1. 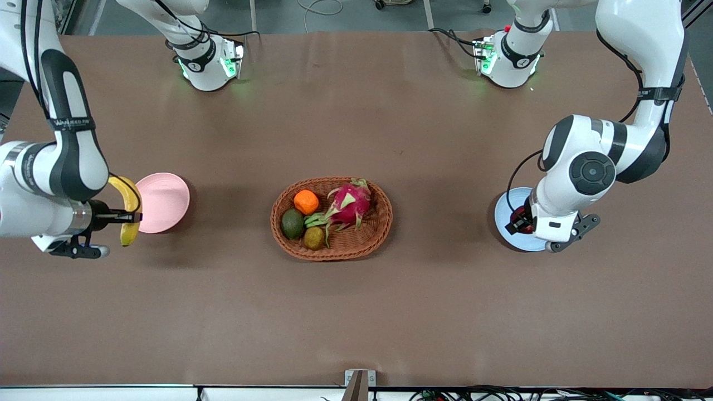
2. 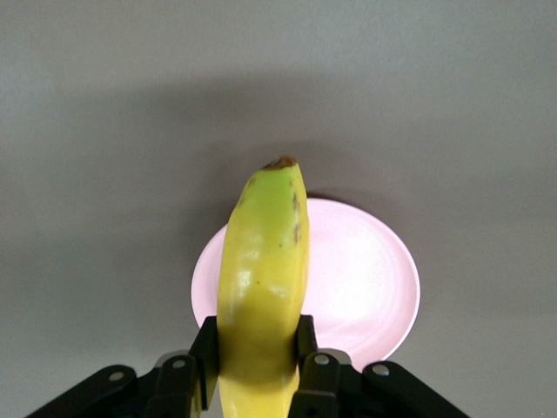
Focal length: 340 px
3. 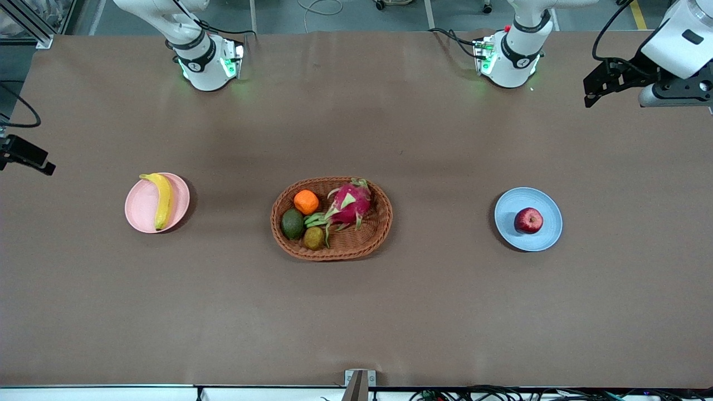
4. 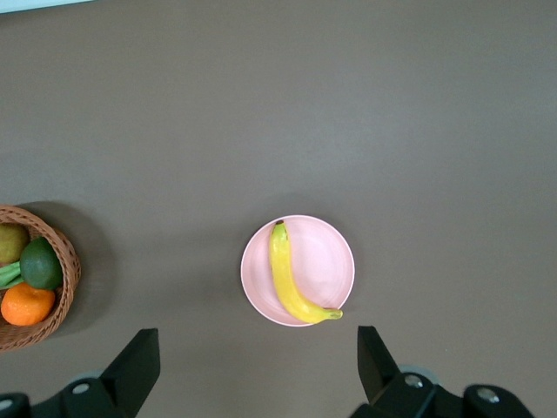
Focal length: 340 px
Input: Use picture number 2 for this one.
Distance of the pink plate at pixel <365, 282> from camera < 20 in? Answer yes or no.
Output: yes
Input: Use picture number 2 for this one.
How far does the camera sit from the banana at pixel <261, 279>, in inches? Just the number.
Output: 5.3
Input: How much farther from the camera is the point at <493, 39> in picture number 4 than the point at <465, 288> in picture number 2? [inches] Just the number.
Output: 10.1
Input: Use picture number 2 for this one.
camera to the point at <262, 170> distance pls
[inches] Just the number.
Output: 5.8
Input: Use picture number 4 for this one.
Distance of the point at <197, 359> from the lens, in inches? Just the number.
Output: 24.7
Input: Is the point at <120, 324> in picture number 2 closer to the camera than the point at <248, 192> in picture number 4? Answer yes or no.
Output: yes
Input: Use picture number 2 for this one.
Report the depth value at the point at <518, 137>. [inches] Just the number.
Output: 9.9
